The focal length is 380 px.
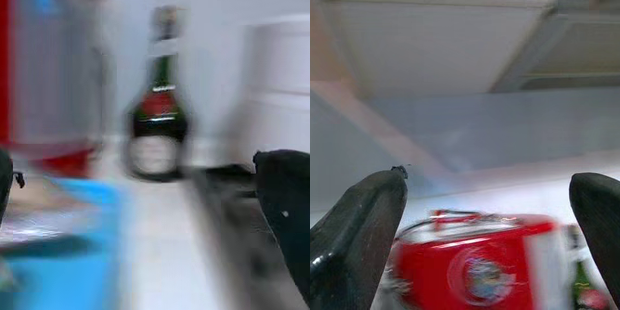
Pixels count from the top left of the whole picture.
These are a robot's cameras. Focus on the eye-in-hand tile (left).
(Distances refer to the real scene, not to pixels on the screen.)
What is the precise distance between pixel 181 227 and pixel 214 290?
0.105 metres

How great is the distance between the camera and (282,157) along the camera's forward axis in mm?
96

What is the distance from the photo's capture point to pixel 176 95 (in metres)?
0.516

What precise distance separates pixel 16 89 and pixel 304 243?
35.7 centimetres

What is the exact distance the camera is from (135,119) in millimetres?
511

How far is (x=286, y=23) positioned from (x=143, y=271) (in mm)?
283

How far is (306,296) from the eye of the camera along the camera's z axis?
8.9 cm

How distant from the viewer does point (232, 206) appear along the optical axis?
0.427 m

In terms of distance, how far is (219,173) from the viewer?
0.539 metres

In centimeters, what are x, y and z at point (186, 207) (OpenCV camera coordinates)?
(3.6, 6.0, 44.7)

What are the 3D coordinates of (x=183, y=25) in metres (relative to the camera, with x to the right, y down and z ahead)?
(0.043, -0.198, 0.571)

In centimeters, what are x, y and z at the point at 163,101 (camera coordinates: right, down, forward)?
(1.1, -7.2, 50.4)

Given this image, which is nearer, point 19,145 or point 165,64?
point 19,145

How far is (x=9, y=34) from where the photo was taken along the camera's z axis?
1.201ft

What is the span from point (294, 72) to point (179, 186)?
20.0 cm

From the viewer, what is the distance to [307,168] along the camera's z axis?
0.086 m

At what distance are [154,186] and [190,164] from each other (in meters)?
0.101

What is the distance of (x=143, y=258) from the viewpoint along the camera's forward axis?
330 mm

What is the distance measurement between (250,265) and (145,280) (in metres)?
0.083
